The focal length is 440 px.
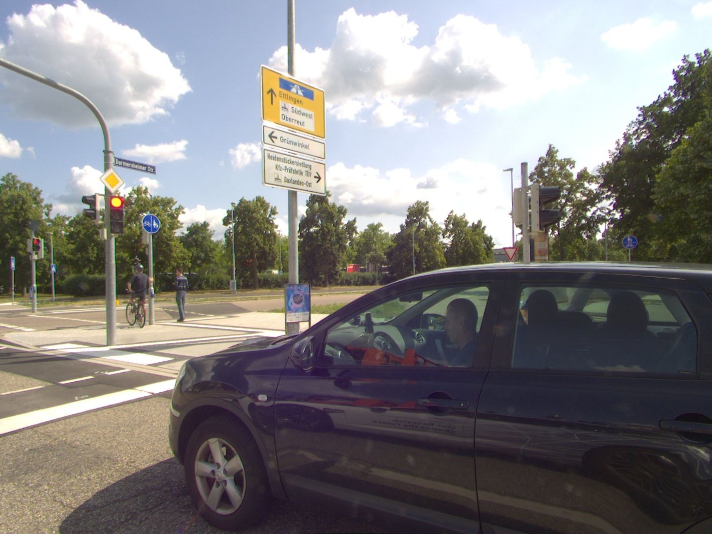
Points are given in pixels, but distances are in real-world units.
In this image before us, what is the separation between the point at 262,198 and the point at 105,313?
2939cm

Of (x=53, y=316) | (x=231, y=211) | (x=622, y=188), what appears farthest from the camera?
(x=231, y=211)

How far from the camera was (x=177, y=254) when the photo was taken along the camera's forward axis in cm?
4054

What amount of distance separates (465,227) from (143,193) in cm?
5133

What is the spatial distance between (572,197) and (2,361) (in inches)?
1555

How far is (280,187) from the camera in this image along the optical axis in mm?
9940

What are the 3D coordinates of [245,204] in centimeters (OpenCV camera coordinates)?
(-1155, -626, 4548)

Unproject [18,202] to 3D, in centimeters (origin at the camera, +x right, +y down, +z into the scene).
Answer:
(-3681, -681, 4713)

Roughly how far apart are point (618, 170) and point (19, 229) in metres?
58.7

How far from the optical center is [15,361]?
25.8 feet

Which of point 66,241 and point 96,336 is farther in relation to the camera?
point 66,241

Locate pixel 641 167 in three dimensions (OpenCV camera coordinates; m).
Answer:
(19.08, -6.39, 29.78)

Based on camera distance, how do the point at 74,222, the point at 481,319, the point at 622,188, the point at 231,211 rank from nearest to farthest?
the point at 481,319 < the point at 622,188 < the point at 231,211 < the point at 74,222

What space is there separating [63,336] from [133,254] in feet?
110

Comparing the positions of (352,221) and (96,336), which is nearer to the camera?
(96,336)

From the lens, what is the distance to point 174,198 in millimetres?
42485

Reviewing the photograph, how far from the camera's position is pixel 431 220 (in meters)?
68.4

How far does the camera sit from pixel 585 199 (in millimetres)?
35683

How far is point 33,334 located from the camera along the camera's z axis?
36.0ft

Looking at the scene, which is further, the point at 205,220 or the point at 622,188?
the point at 205,220

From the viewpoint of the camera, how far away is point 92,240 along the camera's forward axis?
160 feet

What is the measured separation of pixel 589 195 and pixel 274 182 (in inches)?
1309

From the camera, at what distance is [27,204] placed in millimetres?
49097
